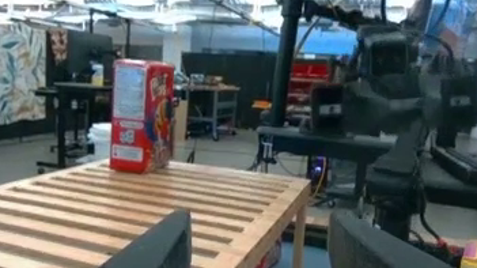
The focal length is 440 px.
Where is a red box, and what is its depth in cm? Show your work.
Location: (140, 150)
Edges: (140, 172), (144, 62)
Size in the image = √((144 - 140)² + (172 - 62)²) = 110 px
True size ≈ 11.6 cm
Depth = focal length · true size / size in the image = 440 · 11.6 / 110 = 46.4 cm
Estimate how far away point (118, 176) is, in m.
0.467
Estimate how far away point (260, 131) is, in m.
1.299
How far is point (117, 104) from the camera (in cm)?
46.9
